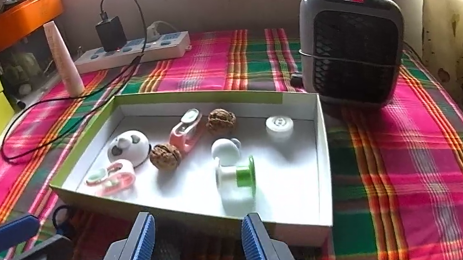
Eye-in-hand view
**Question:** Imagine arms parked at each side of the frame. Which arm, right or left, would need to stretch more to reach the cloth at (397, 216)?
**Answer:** Left

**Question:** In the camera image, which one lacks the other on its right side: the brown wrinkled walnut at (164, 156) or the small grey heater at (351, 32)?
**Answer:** The small grey heater

